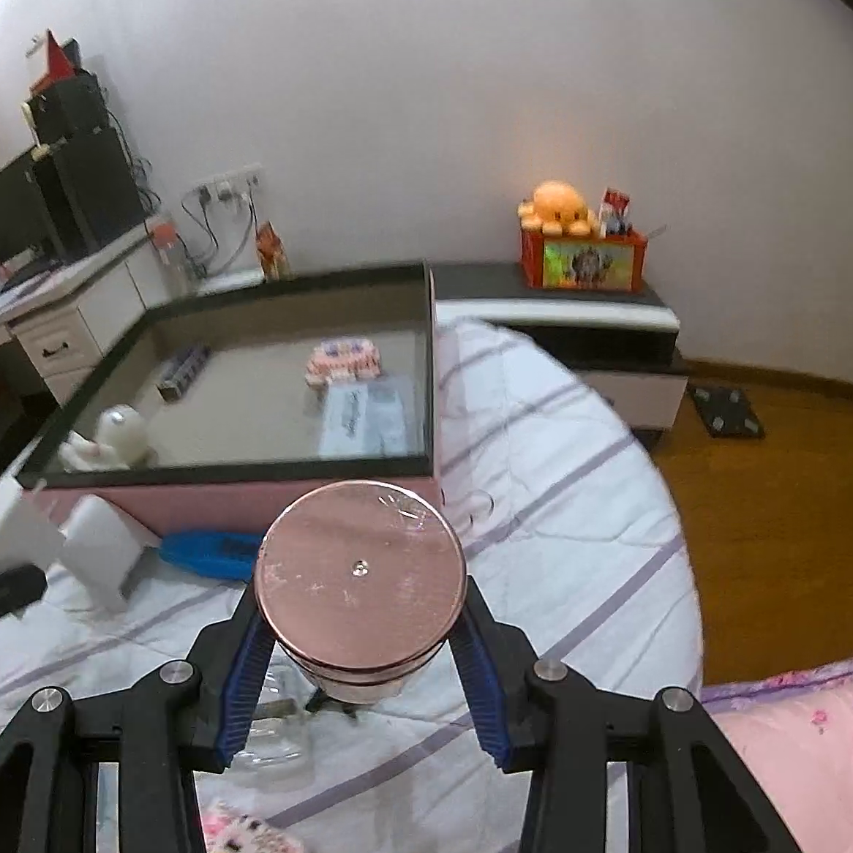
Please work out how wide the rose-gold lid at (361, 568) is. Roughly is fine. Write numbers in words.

Five centimetres

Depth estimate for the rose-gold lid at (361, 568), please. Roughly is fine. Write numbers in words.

Ten centimetres

